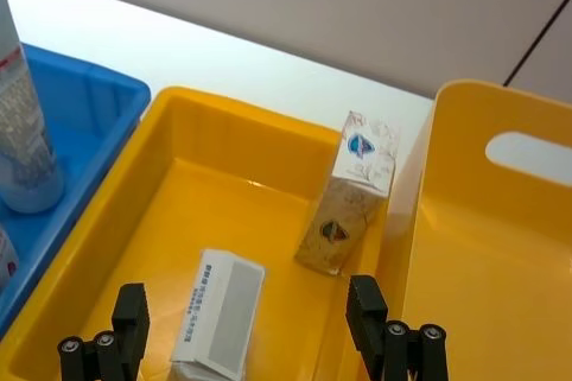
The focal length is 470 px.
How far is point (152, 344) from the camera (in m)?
0.30
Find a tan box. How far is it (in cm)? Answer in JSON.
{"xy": [337, 216], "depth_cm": 29.0}
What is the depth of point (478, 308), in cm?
35.2
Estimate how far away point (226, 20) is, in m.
0.48
